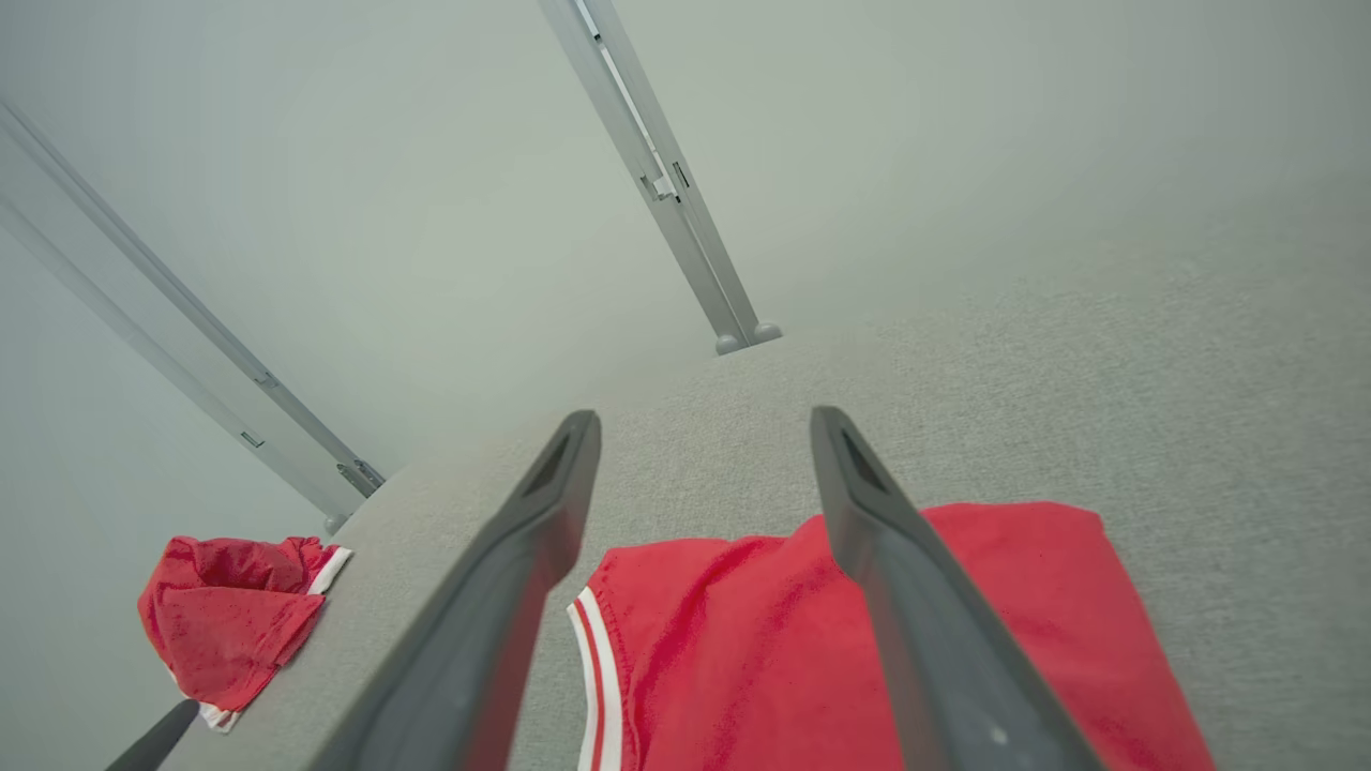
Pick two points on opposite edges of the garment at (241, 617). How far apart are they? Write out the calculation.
Real size ~ 13.4 cm
Edge pixels: (154, 571), (298, 648)
Size in pixels = sqrt((298 - 154)**2 + (648 - 571)**2) = 163 px
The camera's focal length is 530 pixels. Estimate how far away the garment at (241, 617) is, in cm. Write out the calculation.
Distance = focal length * real size / size in pixels = 530 * 13.4 / 163 = 43.6 cm
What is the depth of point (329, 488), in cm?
118.3
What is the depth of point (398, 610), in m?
0.406
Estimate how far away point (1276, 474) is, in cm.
20.0
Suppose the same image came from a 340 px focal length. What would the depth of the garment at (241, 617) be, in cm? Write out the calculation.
Distance = focal length * real size / size in pixels = 340 * 13.4 / 163 = 28.0 cm
